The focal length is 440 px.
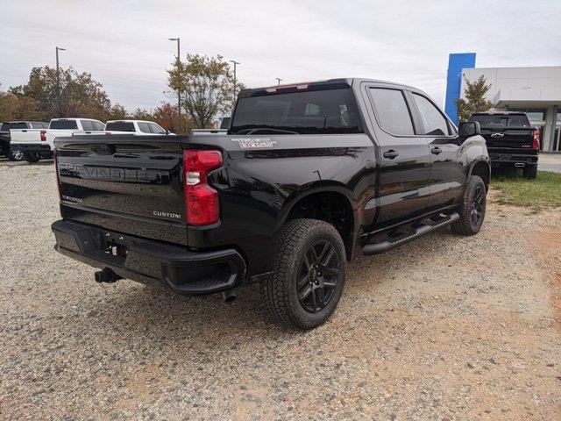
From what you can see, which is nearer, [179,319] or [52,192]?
[179,319]

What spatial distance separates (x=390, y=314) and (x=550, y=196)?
7217 millimetres

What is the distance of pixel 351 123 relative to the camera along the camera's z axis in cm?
379

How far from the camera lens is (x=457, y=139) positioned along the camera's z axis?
5.26 meters

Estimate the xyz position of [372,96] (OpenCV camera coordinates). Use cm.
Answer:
(82, -102, 396)

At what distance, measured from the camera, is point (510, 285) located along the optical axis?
415 centimetres

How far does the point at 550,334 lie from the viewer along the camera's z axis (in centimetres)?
317

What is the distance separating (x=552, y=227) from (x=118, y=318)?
608 centimetres

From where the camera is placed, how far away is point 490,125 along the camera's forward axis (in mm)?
11078

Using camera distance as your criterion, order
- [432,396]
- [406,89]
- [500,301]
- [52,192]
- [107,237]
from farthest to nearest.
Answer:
[52,192]
[406,89]
[500,301]
[107,237]
[432,396]

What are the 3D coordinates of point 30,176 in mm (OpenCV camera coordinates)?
(-7708, -1039, 13562)

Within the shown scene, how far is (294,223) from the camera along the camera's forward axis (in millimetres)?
3158

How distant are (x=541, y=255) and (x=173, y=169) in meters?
4.49

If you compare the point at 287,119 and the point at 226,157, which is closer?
the point at 226,157

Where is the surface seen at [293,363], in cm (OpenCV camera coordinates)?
(8, 99, 286)

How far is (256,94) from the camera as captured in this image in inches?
171

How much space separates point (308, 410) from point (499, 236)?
4635 mm

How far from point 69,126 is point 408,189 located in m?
17.2

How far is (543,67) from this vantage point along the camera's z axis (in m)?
34.4

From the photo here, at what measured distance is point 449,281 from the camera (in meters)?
4.32

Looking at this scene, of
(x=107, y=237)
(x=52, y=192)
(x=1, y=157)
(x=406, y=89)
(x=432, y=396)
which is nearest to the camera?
(x=432, y=396)

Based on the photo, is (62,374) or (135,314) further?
(135,314)

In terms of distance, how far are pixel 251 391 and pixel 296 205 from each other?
1339 millimetres
